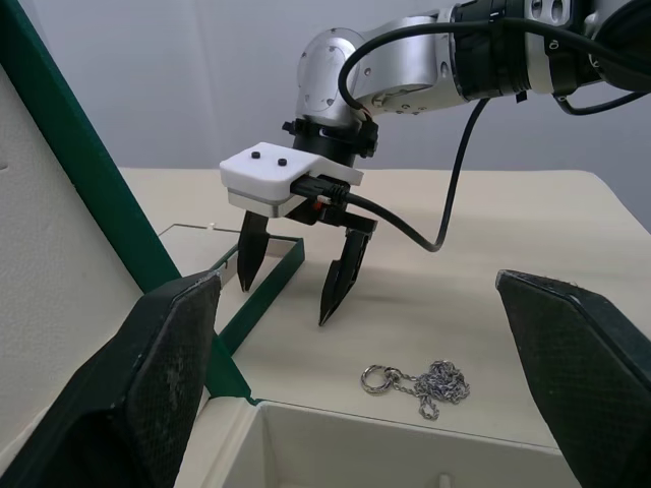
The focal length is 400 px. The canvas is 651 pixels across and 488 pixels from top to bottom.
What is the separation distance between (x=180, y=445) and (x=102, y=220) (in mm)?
109

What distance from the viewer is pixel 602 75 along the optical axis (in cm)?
20.4

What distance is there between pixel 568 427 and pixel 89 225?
0.528ft

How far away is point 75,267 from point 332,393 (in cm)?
16.1

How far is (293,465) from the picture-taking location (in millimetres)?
190

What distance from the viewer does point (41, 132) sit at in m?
0.140

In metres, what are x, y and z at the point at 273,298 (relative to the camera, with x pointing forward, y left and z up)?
(0.332, 0.042, -0.044)

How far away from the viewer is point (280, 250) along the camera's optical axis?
0.382 m

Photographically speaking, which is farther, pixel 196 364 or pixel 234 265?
pixel 234 265

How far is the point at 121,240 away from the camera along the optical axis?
0.155m

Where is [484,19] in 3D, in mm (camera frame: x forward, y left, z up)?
(217, -89, 124)

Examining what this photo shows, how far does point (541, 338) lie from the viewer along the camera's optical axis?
0.082m

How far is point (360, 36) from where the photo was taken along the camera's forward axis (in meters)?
0.259

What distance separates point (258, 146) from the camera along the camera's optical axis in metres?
0.246

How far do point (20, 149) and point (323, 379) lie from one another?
198 mm

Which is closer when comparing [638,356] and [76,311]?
[638,356]

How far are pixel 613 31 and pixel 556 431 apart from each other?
0.198 metres

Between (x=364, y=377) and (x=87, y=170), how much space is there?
0.623ft

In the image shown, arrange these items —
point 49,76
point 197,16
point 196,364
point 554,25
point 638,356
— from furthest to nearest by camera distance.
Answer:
point 197,16 → point 554,25 → point 49,76 → point 196,364 → point 638,356

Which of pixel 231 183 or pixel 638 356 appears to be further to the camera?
pixel 231 183

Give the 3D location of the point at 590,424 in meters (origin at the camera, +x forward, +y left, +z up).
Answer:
(0.068, -0.046, -0.031)

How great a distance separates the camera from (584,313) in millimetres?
70

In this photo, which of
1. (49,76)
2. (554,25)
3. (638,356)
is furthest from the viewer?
(554,25)
